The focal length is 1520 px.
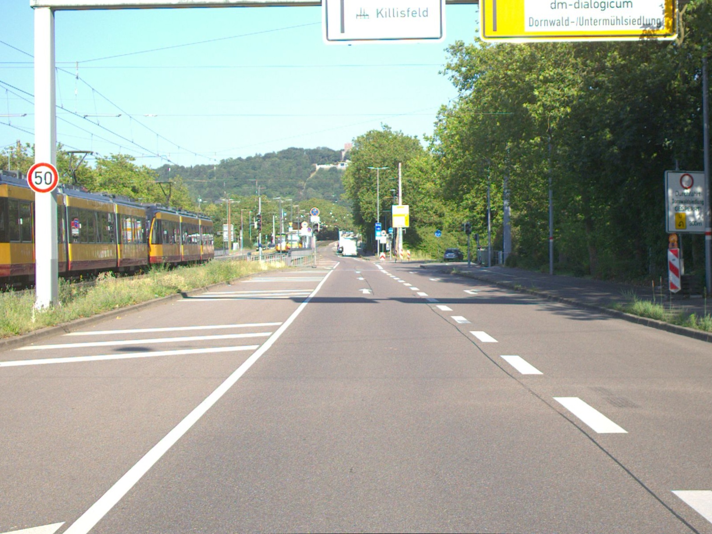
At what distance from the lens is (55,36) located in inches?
1138

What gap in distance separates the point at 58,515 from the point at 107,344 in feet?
45.7

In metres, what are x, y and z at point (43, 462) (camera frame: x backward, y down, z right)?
(-10.68, 1.35, -2.18)

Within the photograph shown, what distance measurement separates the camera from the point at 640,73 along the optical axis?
4384 cm

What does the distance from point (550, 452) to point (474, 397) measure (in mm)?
3937

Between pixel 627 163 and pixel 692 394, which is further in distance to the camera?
pixel 627 163

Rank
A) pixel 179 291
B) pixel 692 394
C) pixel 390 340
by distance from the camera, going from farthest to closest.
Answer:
pixel 179 291 > pixel 390 340 > pixel 692 394

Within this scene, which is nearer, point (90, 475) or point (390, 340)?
point (90, 475)

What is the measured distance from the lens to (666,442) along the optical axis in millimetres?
11744

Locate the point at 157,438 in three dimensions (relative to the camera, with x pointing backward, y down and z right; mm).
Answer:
(-11826, 1321, -1534)

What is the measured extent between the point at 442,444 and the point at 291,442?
1149 millimetres

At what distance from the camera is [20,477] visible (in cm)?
985

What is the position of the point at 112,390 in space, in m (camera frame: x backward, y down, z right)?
(-15.68, 1.25, -2.49)

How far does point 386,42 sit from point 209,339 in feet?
24.2

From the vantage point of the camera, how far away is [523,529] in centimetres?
811

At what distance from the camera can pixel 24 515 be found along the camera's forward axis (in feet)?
28.1

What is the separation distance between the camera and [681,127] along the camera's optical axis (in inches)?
1661

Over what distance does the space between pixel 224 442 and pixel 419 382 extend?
547cm

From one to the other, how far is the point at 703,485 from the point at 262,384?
7527 mm

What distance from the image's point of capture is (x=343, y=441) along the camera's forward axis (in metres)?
11.7

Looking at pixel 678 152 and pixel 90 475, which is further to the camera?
pixel 678 152

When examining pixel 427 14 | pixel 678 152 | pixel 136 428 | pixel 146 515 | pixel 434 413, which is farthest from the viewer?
pixel 678 152

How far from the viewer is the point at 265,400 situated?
1480cm
